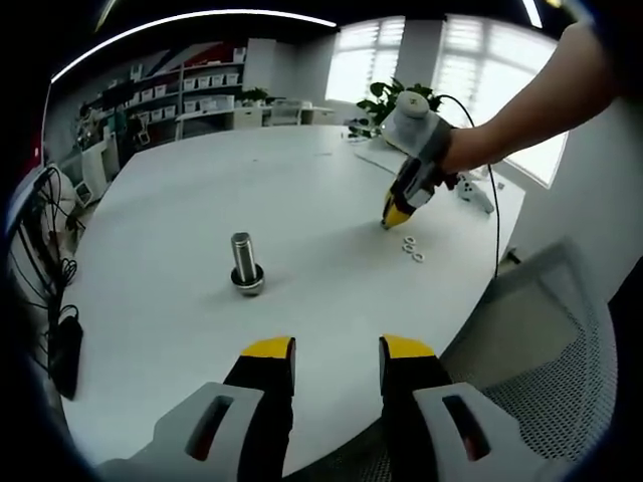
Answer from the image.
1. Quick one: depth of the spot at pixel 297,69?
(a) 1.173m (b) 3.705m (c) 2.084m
b
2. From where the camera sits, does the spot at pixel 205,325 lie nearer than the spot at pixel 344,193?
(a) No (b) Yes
b
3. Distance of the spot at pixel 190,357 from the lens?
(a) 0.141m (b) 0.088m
a
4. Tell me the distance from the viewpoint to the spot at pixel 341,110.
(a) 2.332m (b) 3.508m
b
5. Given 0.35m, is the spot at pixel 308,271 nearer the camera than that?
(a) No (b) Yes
b
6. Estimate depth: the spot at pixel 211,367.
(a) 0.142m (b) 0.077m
a
